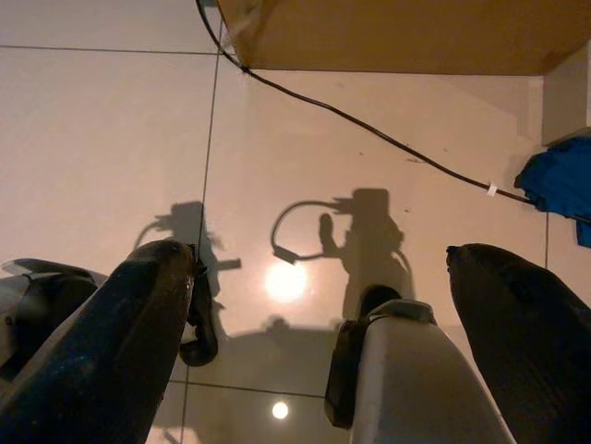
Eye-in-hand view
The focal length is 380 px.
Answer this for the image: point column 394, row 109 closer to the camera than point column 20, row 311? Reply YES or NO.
NO

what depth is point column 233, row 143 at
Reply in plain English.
That's 63.3 centimeters.

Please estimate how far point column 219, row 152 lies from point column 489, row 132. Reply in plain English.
They're about 45.1 centimeters apart.

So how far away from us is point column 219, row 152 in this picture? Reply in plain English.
That's 63.3 centimeters.

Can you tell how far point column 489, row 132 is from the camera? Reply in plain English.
61.8 centimeters, roughly.

